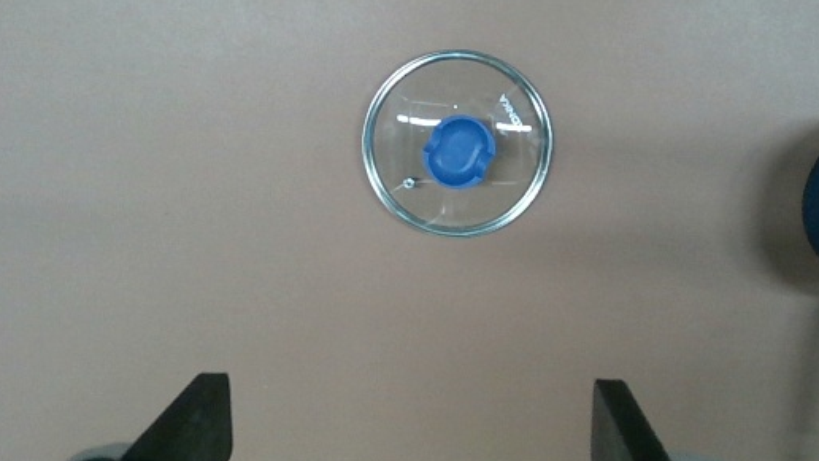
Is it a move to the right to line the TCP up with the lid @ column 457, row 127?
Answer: yes
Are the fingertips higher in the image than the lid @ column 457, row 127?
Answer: No.
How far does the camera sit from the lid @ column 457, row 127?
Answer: The camera sees the lid @ column 457, row 127 at a depth of 20.2 inches.
